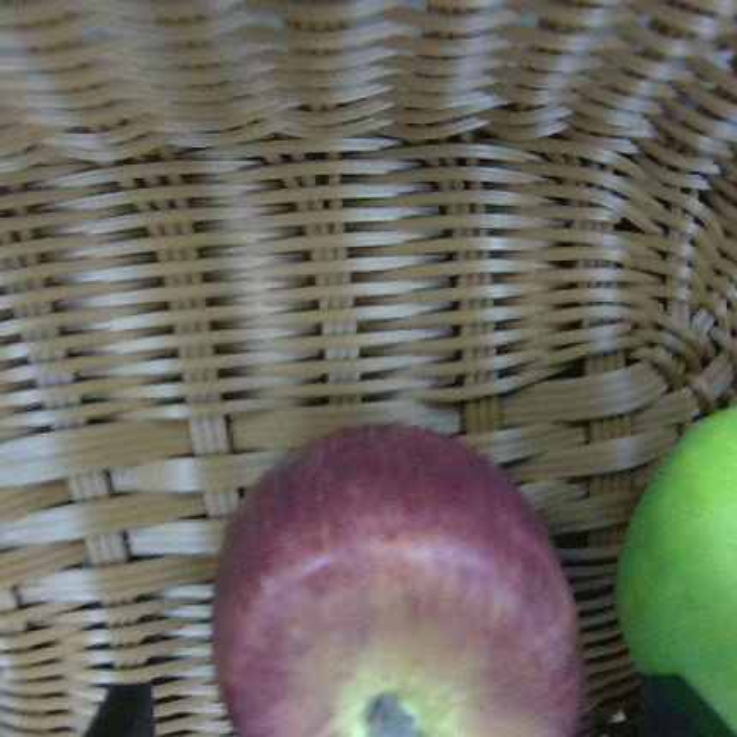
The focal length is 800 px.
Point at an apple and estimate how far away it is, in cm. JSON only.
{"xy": [395, 638], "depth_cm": 13.7}
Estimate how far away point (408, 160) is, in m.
0.19
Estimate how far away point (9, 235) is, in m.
0.18
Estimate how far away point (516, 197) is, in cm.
19.1
